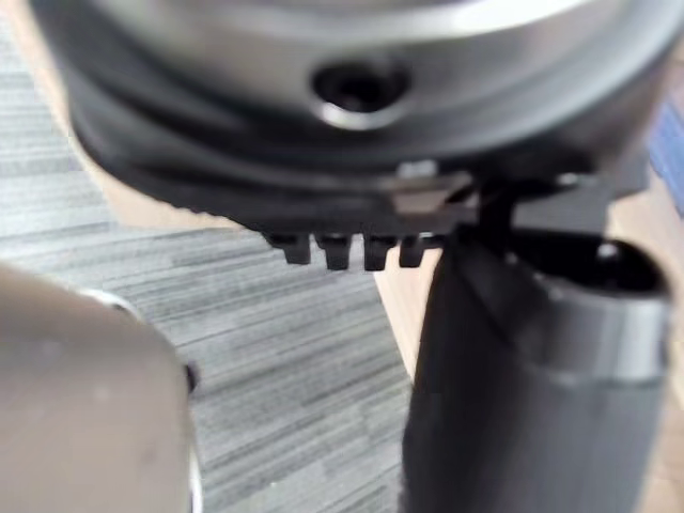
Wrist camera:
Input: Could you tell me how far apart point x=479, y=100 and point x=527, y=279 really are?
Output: Roughly 2.5 cm.
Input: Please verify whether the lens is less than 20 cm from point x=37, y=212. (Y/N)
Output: N.
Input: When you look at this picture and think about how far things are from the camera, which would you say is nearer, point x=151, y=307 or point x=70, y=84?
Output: Point x=70, y=84.
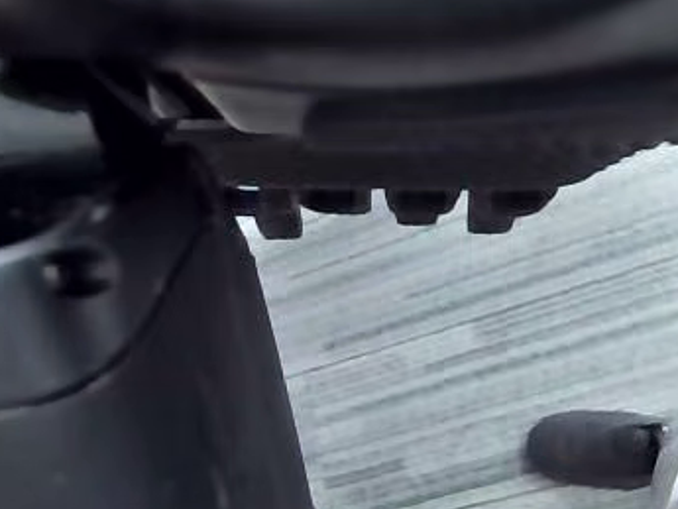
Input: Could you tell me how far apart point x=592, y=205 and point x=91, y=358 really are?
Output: Roughly 64.2 cm.
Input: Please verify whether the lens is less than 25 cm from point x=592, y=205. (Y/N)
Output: N.
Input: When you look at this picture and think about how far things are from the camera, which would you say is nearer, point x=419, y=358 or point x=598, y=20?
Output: Point x=598, y=20.
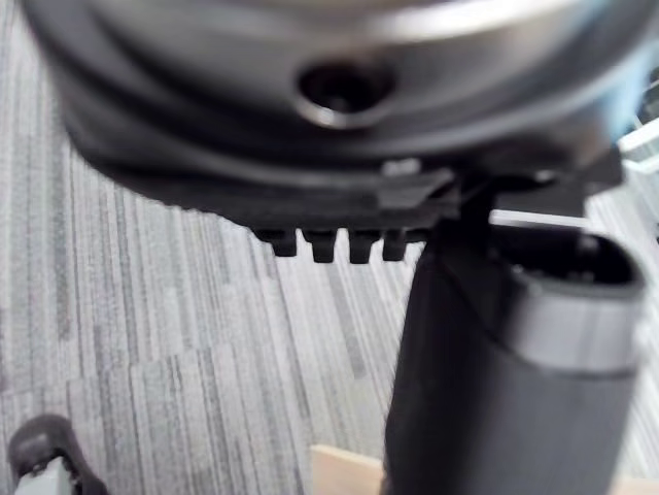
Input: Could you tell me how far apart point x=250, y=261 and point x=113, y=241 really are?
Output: Roughly 19.1 cm.
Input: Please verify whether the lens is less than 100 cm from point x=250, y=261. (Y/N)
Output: Y.
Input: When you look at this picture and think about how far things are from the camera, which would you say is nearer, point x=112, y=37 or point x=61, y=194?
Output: Point x=112, y=37.
